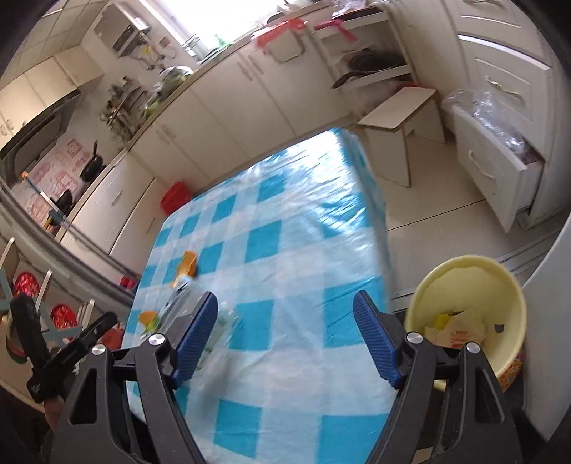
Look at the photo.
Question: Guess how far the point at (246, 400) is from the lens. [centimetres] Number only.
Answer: 16.4

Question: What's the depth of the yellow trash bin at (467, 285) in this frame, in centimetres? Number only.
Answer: 31.3

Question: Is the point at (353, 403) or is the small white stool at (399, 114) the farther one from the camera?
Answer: small white stool at (399, 114)

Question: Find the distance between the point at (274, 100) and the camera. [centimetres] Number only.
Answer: 107.6

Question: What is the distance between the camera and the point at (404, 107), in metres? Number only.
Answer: 0.587

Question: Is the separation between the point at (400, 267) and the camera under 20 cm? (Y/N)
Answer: N

